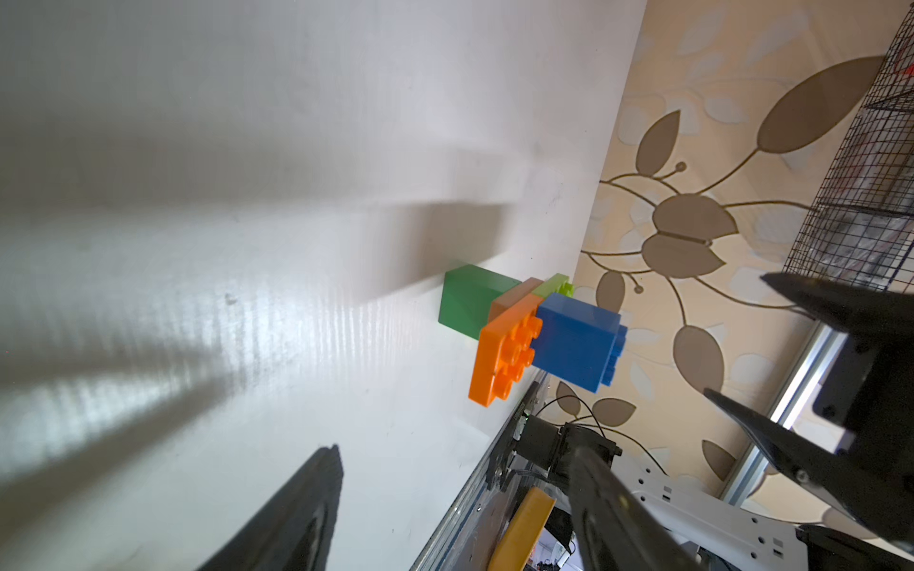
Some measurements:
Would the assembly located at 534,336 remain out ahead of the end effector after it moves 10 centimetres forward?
No
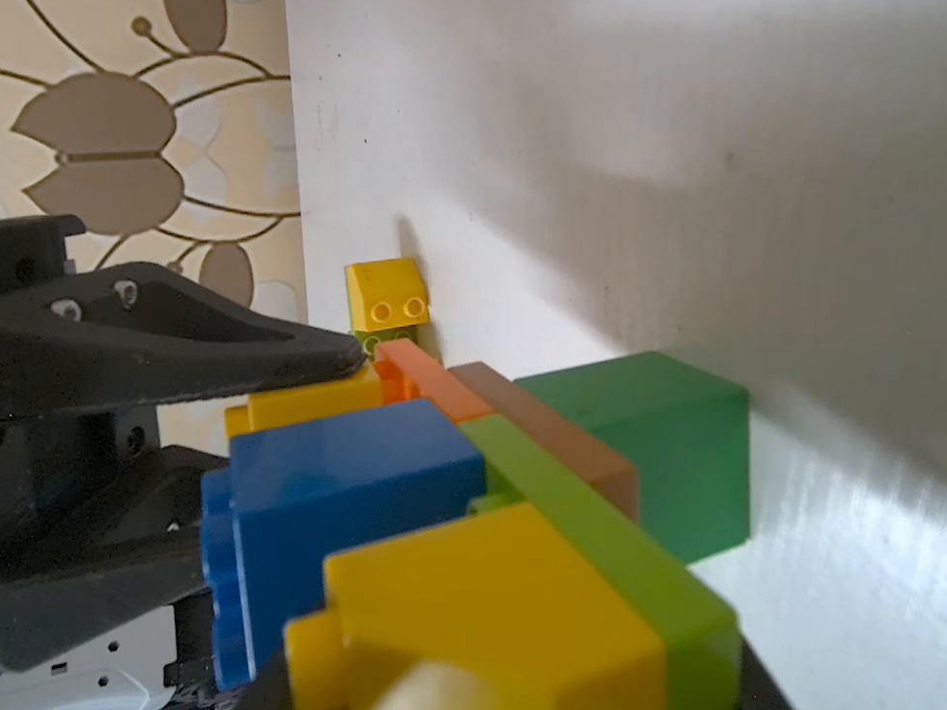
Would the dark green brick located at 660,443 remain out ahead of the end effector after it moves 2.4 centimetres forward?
Yes
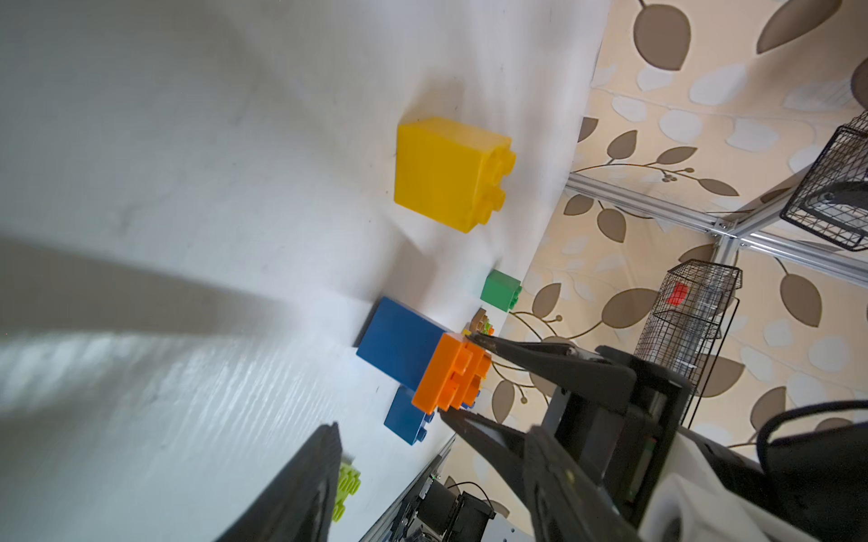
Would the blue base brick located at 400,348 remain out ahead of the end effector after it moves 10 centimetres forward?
No
